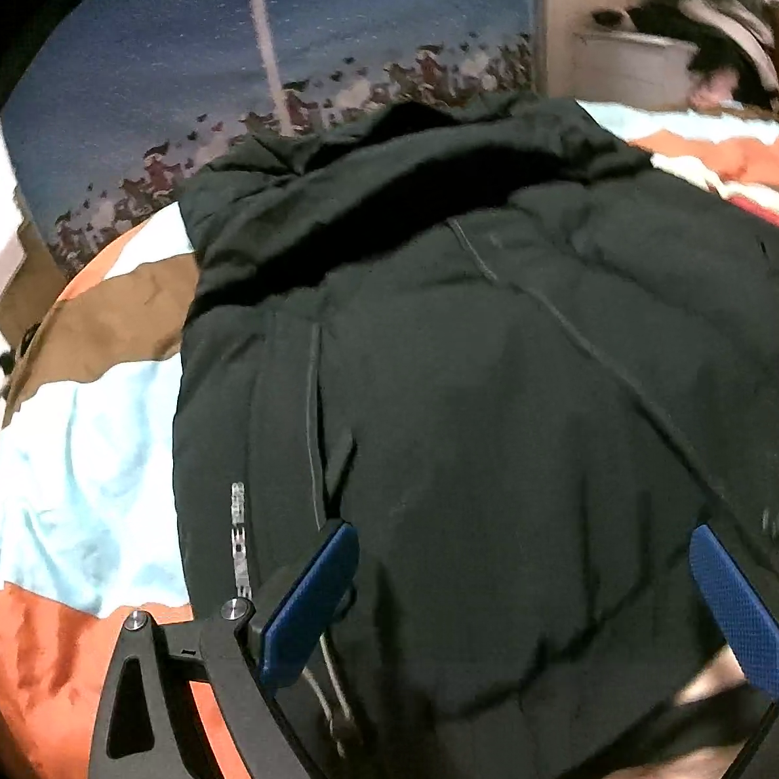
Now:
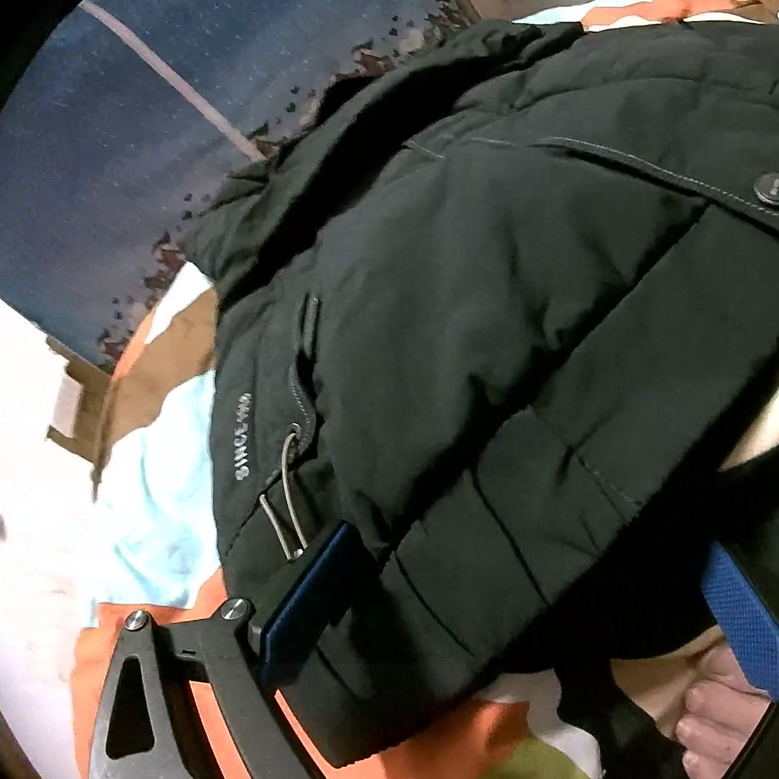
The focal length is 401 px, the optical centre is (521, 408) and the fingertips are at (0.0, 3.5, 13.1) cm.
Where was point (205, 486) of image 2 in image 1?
[135, 491]
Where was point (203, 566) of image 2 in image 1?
[120, 579]
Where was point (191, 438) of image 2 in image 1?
[128, 431]
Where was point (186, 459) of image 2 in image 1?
[118, 452]
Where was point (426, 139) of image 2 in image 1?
[474, 230]
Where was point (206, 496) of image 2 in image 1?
[135, 505]
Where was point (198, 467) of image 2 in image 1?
[129, 469]
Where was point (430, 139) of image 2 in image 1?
[478, 233]
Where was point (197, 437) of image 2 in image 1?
[134, 434]
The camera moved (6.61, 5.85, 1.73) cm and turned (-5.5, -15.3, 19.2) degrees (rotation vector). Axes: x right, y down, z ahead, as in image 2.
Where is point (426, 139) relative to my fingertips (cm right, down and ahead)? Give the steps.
Match in image 1: (474, 230)
Lens distortion: too large to triangulate
Estimated depth ≈ 23.2 cm
Right of the camera ≈ -6.7 cm
Down from the camera ≈ -19.0 cm
Offset = (right, down, depth) - fingertips = (-6.7, -19.0, 23.2) - (0.0, 3.5, 13.1) = (-6.7, -22.5, 10.1) cm
Would closing now pinch that exact spot? no
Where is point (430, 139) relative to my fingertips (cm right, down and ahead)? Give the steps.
Match in image 1: (478, 233)
Lens distortion: too large to triangulate
Estimated depth ≈ 22.8 cm
Right of the camera ≈ -6.3 cm
Down from the camera ≈ -18.6 cm
Offset = (right, down, depth) - fingertips = (-6.3, -18.6, 22.8) - (0.0, 3.5, 13.1) = (-6.3, -22.1, 9.7) cm
Would closing now pinch that exact spot? no
